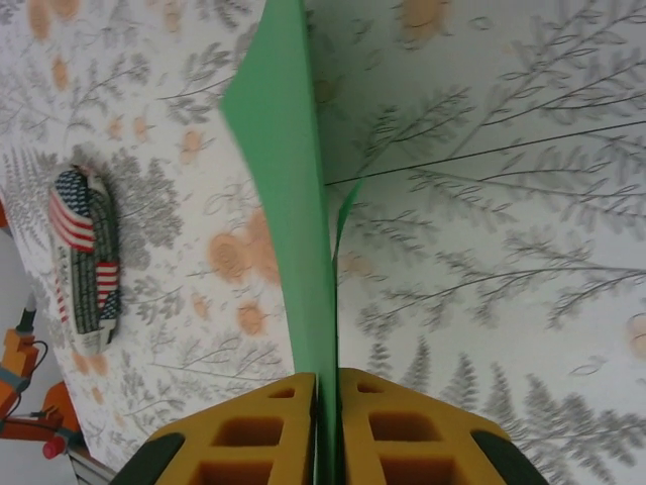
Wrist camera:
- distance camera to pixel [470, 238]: 15.0 cm.
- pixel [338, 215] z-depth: 17.7 cm.
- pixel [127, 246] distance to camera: 29.1 cm.
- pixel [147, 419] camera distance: 35.4 cm.
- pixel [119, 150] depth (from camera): 26.3 cm.
